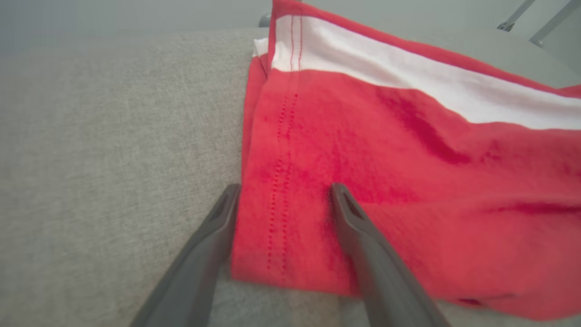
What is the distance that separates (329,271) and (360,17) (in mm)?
660

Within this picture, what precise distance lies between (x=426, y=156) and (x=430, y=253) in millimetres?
54

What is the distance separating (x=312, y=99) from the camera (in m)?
0.119

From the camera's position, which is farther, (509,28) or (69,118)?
(509,28)

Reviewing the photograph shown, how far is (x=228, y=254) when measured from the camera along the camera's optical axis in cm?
8.1

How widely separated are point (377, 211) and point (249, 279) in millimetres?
61

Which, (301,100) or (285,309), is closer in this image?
(285,309)

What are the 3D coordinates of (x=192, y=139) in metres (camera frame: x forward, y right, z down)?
(0.109, -0.048, -0.017)

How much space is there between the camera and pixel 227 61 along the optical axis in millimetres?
149

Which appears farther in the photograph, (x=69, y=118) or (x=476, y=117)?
(x=476, y=117)

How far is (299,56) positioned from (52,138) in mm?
131

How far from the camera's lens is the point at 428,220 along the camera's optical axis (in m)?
0.095

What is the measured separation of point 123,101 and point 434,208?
163 mm

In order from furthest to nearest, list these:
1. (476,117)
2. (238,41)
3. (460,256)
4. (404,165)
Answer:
1. (238,41)
2. (476,117)
3. (404,165)
4. (460,256)

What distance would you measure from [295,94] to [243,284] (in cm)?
9.4

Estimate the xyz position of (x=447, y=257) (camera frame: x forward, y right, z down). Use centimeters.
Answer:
(8.9, 6.4, 3.5)

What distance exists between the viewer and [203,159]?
0.104 m

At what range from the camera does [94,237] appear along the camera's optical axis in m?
0.079

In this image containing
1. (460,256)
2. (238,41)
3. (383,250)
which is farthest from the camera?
(238,41)

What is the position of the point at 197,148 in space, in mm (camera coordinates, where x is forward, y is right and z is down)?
(106, -44, -12)

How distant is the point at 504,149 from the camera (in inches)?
4.81

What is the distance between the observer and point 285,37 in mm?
131

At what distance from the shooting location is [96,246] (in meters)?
0.077
